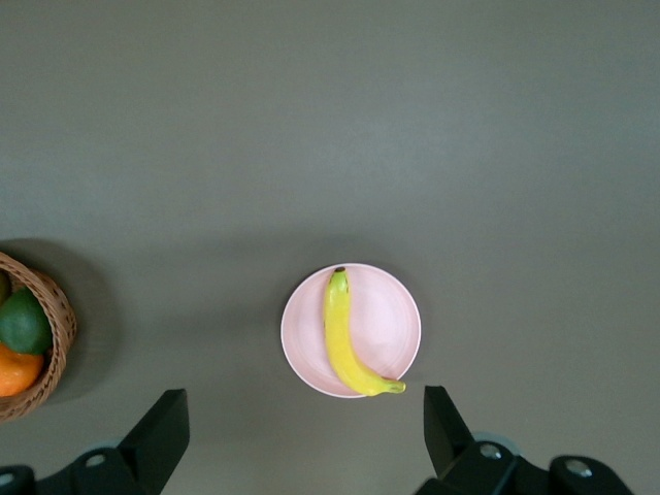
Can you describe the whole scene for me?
A banana rests on a round pink plate on a plain grey surface. At the left edge, part of a woven basket holds a dark green item and an orange one. The black fingers of a gripper reach in from the bottom of the view.
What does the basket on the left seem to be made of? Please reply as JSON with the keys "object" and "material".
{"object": "basket", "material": "woven wicker"}
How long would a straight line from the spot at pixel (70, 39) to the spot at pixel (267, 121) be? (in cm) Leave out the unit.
28.1
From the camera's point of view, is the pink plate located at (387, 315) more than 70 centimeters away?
no
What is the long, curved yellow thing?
A banana
